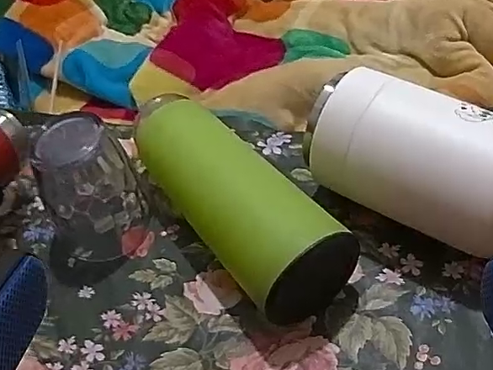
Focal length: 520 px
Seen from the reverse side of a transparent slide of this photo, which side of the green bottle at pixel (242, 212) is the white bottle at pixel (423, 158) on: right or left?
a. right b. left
b.

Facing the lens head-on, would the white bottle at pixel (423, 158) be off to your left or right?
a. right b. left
b.

